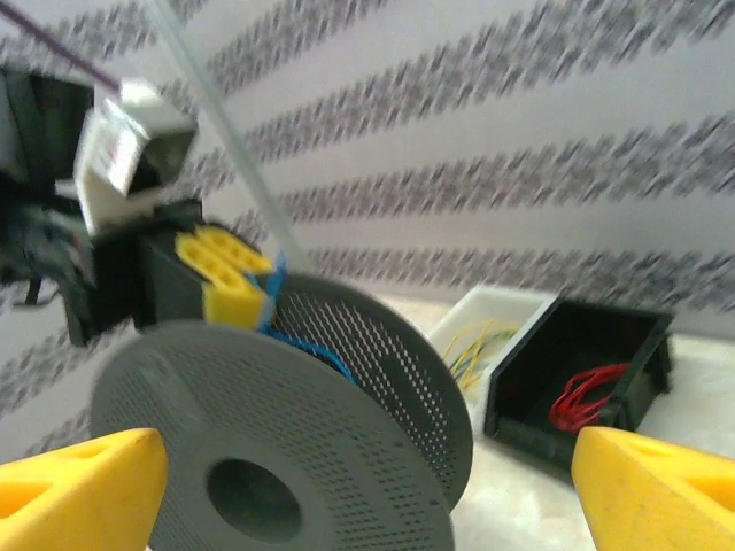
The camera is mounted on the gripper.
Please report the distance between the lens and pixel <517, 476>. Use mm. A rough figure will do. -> 438
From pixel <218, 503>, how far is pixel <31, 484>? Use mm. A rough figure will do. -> 175
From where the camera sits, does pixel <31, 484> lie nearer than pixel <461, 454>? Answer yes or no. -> Yes.
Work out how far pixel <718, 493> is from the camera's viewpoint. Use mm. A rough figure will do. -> 72
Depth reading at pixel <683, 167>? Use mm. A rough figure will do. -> 409
